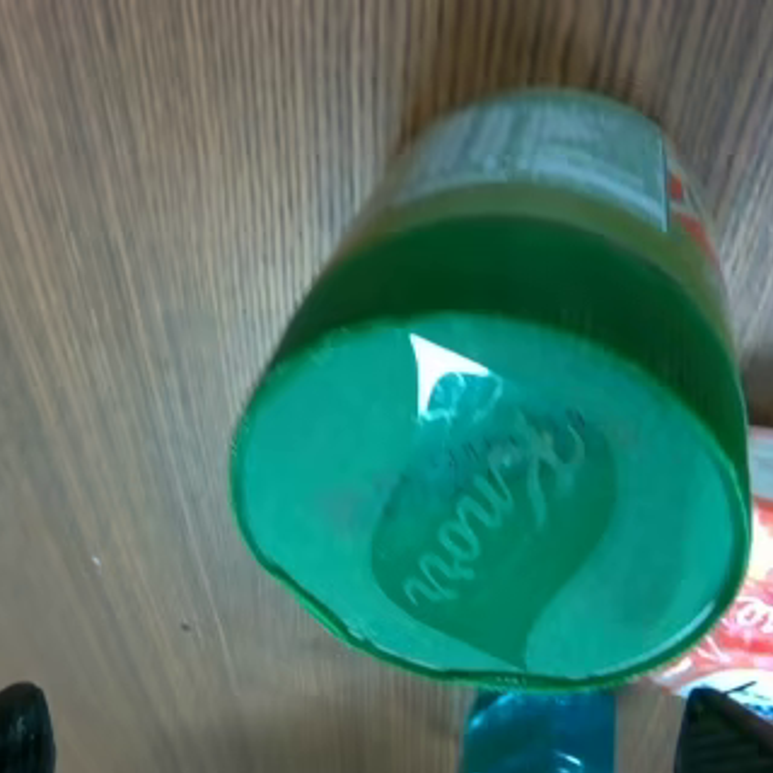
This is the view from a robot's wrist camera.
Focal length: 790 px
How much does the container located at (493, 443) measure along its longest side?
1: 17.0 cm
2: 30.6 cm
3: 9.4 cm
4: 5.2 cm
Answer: 3
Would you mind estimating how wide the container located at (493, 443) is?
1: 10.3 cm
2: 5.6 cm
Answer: 2
